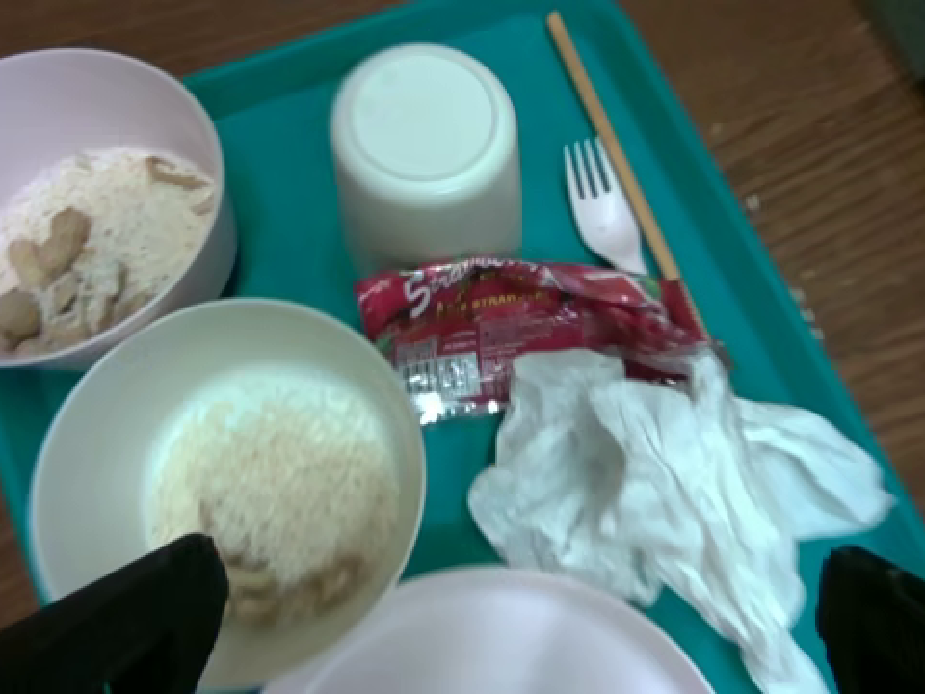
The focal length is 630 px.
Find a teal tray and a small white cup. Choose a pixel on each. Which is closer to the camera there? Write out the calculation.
Teal tray: pixel (266, 95), depth ~ 27.8 cm
Small white cup: pixel (426, 122), depth ~ 19.2 cm
Comparison: 19.2 < 27.8
Closer to the camera: small white cup
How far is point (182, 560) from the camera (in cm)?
8.4
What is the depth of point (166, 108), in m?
0.240
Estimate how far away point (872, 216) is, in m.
0.299
